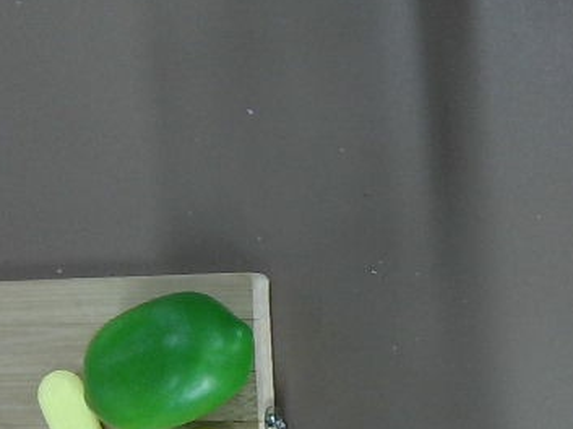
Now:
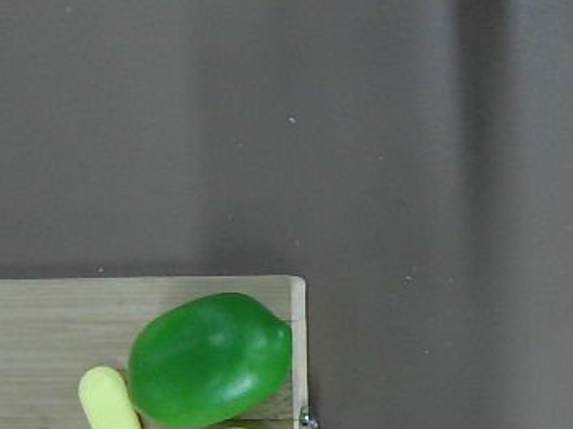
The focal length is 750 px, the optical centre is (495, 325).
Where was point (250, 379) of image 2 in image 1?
[209, 381]
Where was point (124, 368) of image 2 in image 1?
[81, 371]
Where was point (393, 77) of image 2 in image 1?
[354, 65]
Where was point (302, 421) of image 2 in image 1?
[268, 422]
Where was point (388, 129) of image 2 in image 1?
[350, 119]
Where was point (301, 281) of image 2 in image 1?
[263, 279]
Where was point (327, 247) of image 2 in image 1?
[290, 243]
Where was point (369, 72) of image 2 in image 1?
[328, 60]
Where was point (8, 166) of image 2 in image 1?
out of view
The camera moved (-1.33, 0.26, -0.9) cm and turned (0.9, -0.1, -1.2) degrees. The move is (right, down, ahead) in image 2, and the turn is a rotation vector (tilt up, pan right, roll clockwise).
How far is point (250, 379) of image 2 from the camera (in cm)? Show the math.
In image 1: (209, 381)
Lens distortion: small
Corrected for the turn = (209, 381) rotated by (-0.9, 0.1, 1.2) degrees = (209, 387)
Disparity in x = 209 - 250 = -41 px
Pixels from centre = 209 - 495 = -286 px
Depth = (focal length * move right - pixels from centre * move ahead) / disparity = (750 * (-1.33) - (-286) * (-0.9)) / (-41) = (-997.5 - 257.4) / (-41) = -1254.9 / (-41) = 30.6 cm
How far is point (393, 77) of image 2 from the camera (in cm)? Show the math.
In image 1: (354, 65)
Lens distortion: small
Corrected for the turn = (354, 65) rotated by (-0.9, 0.1, 1.2) degrees = (361, 75)
Disparity in x = 361 - 393 = -32 px
Pixels from centre = 361 - 495 = -134 px
Depth = (focal length * move right - pixels from centre * move ahead) / disparity = (750 * (-1.33) - (-134) * (-0.9)) / (-32) = (-997.5 - 120.6) / (-32) = -1118.1 / (-32) = 34.9 cm
